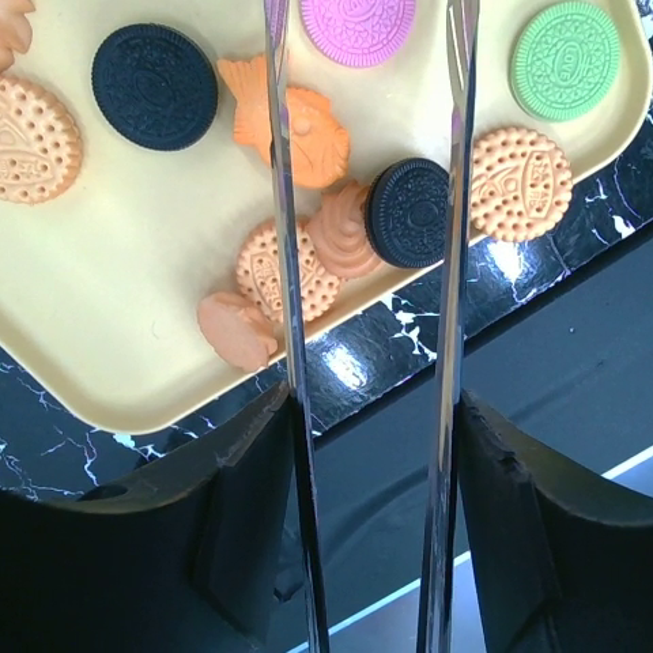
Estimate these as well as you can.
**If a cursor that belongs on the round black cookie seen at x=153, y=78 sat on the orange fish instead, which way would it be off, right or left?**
right

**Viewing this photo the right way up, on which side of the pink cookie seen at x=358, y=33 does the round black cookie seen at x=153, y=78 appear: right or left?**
left

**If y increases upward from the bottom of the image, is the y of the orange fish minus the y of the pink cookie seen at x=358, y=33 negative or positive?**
negative

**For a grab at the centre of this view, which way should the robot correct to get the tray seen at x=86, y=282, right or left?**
left

